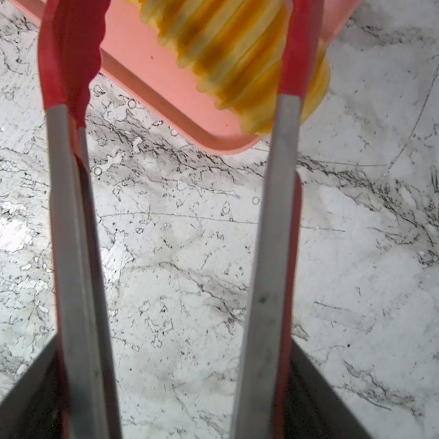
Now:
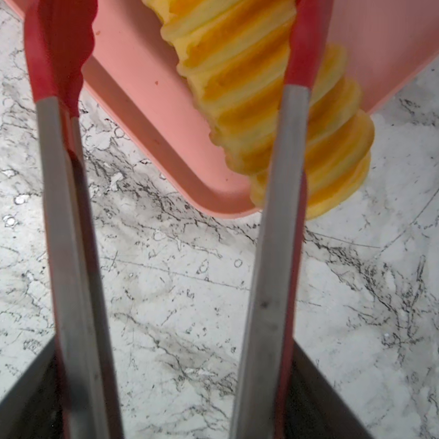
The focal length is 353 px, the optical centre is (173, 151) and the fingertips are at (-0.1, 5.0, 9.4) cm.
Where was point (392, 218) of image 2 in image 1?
[388, 135]
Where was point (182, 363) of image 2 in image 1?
[228, 305]
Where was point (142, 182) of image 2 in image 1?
[158, 142]
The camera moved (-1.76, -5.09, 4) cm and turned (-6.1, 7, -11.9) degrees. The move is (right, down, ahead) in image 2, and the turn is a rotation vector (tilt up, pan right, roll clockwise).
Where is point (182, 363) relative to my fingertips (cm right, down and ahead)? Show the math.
Match in image 1: (228, 305)
Lens distortion: small
Corrected for the turn = (228, 305) rotated by (6.1, -7, 11.9) degrees = (156, 265)
Parallax in y = 265 - 363 = -98 px
Pixels from centre = 265 - 151 = 114 px
Depth = (focal length × move down - pixels from centre × move ahead) / parallax = (353 × (-5.09) - 114 × 4) / (-98) = (-1796.77 - 456) / (-98) = -2252.77 / (-98) = 23.0 cm
Right of the camera ≈ 0.6 cm
Down from the camera ≈ 12.9 cm
From the fingertips = (right, down, depth) - fingertips = (0.6, 12.9, 23.0) - (-0.1, 5.0, 9.4) = (0.7, 7.9, 13.6) cm
Between the fingers? no
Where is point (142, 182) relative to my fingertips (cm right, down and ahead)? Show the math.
Match in image 1: (158, 142)
Lens distortion: small
Corrected for the turn = (158, 142) rotated by (6.1, -7, 11.9) degrees = (120, 97)
Parallax in y = 97 - 182 = -85 px
Pixels from centre = 97 - 151 = -54 px
Depth = (focal length × move down - pixels from centre × move ahead) / parallax = (353 × (-5.09) - (-54) × 4) / (-85) = (-1796.77 - (-216)) / (-85) = -1580.77 / (-85) = 18.6 cm
Right of the camera = (x - centre x) × depth / focal length = (142 - 173) × 18.6 / 353 = -1.6 cm
Down from the camera = (y - centre y) × depth / focal length = (182 - 151) × 18.6 / 353 = 1.6 cm
From the fingertips = (right, down, depth) - fingertips = (-1.6, 1.6, 18.6) - (-0.1, 5.0, 9.4) = (-1.5, -3.4, 9.2) cm
Between the fingers? no
